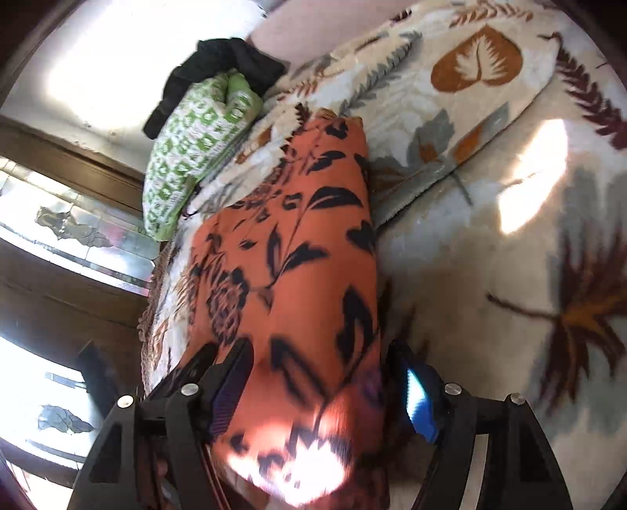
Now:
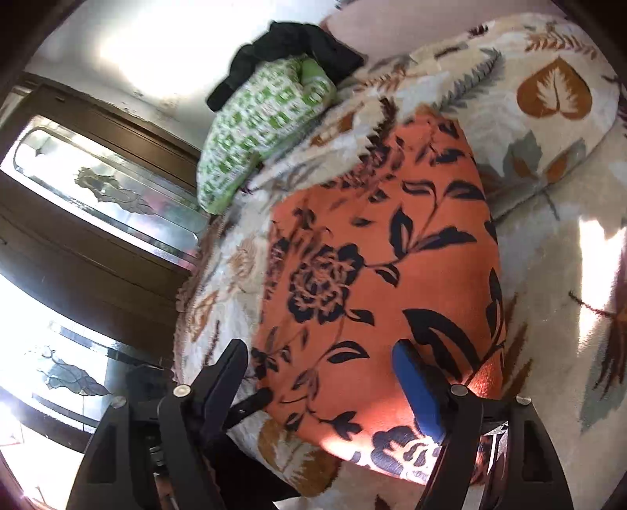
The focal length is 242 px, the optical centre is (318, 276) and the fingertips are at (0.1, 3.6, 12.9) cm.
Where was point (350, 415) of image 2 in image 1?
[241, 434]
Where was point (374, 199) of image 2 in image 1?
[260, 218]
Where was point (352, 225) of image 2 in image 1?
[240, 248]
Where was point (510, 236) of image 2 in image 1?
[409, 236]
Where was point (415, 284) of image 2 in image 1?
[279, 308]
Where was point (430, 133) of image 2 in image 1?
[316, 138]
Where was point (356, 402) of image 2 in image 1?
[244, 423]
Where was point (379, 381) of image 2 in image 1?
[257, 404]
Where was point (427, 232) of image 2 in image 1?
[290, 251]
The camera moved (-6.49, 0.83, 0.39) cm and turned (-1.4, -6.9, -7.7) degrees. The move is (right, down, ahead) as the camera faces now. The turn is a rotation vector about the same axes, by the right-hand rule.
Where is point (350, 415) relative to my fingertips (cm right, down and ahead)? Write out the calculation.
Same point in image 1: (241, 434)
Lens distortion: too large to triangulate
Depth ~ 13.1 cm
Right of the camera ~ 2.0 cm
Down from the camera ~ 8.6 cm
Offset = (right, down, depth) - fingertips = (2.0, 8.6, 13.1) - (0.1, 3.6, 12.9) = (1.9, 5.0, 0.2) cm
Would the fingertips close on that exact spot? no
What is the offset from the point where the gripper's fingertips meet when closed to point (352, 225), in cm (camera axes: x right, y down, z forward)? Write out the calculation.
Same point in image 1: (240, 248)
Lens distortion: small
Without the rotation = (240, 248) rotated by (1.4, 6.9, 7.7) degrees = (275, 235)
Shift in x = 275 - 352 = -77 px
Pixels from centre = 275 - 318 = -43 px
Depth = (focal length * move right - pixels from centre * move ahead) / shift = (242 * (-6.49) - (-43) * 0.39) / (-77) = (-1570.58 - (-16.77)) / (-77) = -1553.81 / (-77) = 20.2 cm
Right of the camera ~ 2.9 cm
Down from the camera ~ -4.4 cm
Offset = (right, down, depth) - fingertips = (2.9, -4.4, 20.2) - (0.1, 3.6, 12.9) = (2.8, -8.0, 7.3) cm
Would the fingertips close on that exact spot? no
